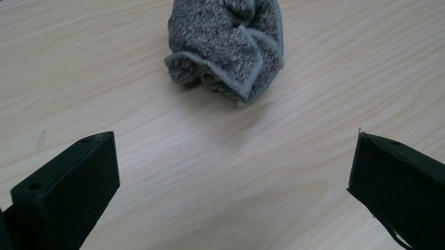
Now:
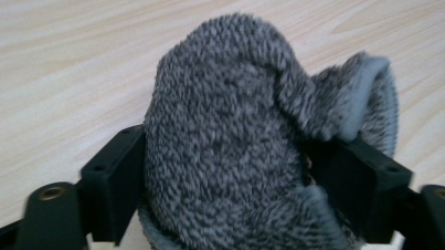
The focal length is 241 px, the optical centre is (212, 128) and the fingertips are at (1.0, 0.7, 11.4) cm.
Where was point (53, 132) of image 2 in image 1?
[114, 55]
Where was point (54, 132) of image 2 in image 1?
[115, 55]
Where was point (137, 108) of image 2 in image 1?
[161, 44]
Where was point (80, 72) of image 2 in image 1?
[127, 29]
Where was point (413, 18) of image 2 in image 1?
out of view
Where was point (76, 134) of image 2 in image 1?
[127, 56]
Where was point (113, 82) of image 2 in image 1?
[146, 32]
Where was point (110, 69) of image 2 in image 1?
[145, 27]
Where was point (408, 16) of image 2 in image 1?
out of view
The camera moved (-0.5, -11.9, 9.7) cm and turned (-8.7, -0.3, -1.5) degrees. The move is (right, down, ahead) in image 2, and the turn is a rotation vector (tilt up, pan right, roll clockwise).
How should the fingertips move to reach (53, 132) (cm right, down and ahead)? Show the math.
Same point in image 1: (114, 55)
Lens distortion: small
Corrected for the turn = (114, 55) rotated by (8.7, 0.3, 1.5) degrees = (112, 10)
Disparity in y = 10 − 132 = -122 px
Pixels from centre = 10 − 128 = -118 px
Depth = (focal length × move down − pixels from centre × move ahead) ÷ disparity = (241 × (-11.9) − (-118) × 9.7) ÷ (-122) = (-2867.9 − (-1144.6)) ÷ (-122) = -1723.3 ÷ (-122) = 14.1 cm
Right of the camera = (x − centre x) × depth ÷ focal length = (53 − 212) × 14.1 ÷ 241 = -9.3 cm
Down from the camera = (y − centre y) × depth ÷ focal length = (132 − 128) × 14.1 ÷ 241 = 0.2 cm
Offset = (right, down, depth) − fingertips = (-9.3, 0.2, 14.1) − (1.0, 0.7, 11.4) = (-10.3, -0.5, 2.7) cm
Between the fingers? no
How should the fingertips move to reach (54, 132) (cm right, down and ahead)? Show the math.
Same point in image 1: (115, 55)
Lens distortion: small
Corrected for the turn = (115, 55) rotated by (8.7, 0.3, 1.5) degrees = (113, 10)
Disparity in y = 10 − 132 = -122 px
Pixels from centre = 10 − 128 = -118 px
Depth = (focal length × move down − pixels from centre × move ahead) ÷ disparity = (241 × (-11.9) − (-118) × 9.7) ÷ (-122) = (-2867.9 − (-1144.6)) ÷ (-122) = -1723.3 ÷ (-122) = 14.1 cm
Right of the camera = (x − centre x) × depth ÷ focal length = (54 − 212) × 14.1 ÷ 241 = -9.2 cm
Down from the camera = (y − centre y) × depth ÷ focal length = (132 − 128) × 14.1 ÷ 241 = 0.2 cm
Offset = (right, down, depth) − fingertips = (-9.2, 0.2, 14.1) − (1.0, 0.7, 11.4) = (-10.2, -0.5, 2.7) cm
Between the fingers? no
